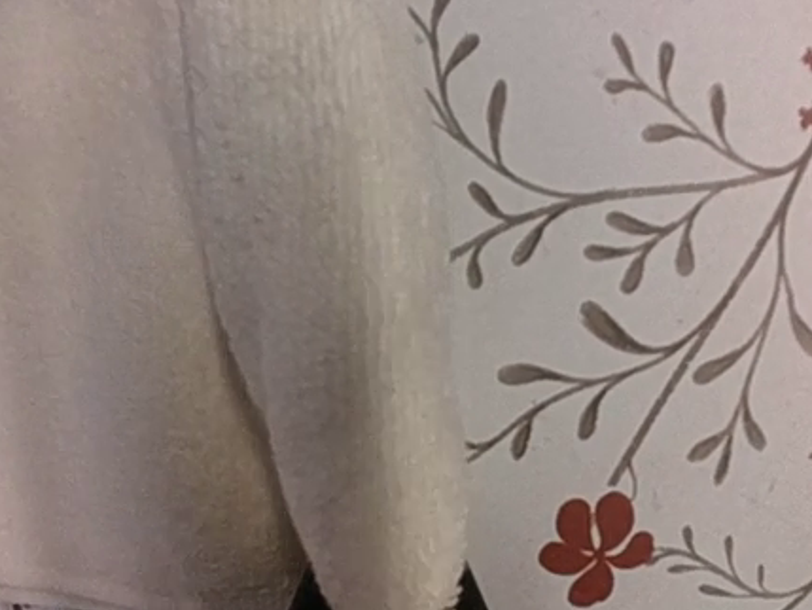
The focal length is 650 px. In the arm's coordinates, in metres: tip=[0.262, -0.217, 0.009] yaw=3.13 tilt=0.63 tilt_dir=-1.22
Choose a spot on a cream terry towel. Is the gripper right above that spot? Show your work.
Cream terry towel: at (116, 233)
Where the gripper would land: (401, 539)
Error right in the picture ≈ -0.051 m
Error up in the picture ≈ 0.052 m
Picture right, in the arm's axes = (cos(yaw), sin(yaw)) = (cos(3.13), sin(3.13)) = (-1.000, 0.012)
Picture up, in the arm's axes = (-sin(yaw), cos(yaw)) = (-0.012, -1.000)
Move = error right × picture right + error up × picture up = -0.051 × (-1.000, 0.012) + 0.052 × (-0.012, -1.000) = (0.050, -0.053) m
Goal = tip + move = (0.262, -0.217) + (0.050, -0.053) = (0.312, -0.270) m
Length of the move = √(0.050² + (-0.053)²) = 0.073 m
Lined up (within 0.02 m)? 0.073 ≥ 0.02, so no
